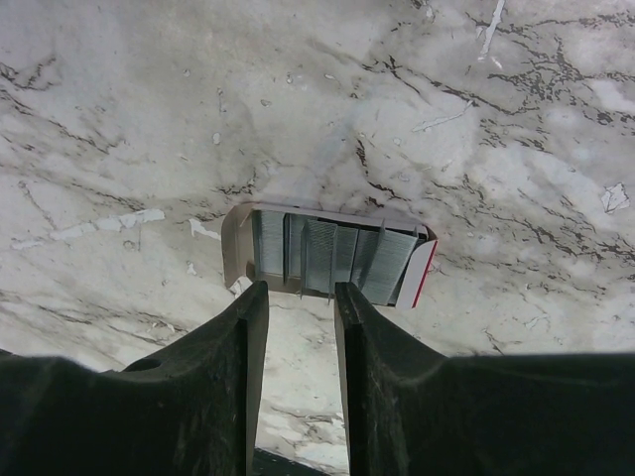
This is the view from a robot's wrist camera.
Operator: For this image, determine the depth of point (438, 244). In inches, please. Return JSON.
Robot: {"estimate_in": 6.2}
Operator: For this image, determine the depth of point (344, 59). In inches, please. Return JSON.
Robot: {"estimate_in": 4.7}
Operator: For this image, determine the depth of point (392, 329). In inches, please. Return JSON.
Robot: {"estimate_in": 3.7}
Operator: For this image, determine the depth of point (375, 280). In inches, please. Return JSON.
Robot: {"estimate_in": 6.0}
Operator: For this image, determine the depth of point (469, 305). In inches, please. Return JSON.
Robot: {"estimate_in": 6.9}
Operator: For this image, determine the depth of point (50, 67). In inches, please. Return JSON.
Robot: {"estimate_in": 5.3}
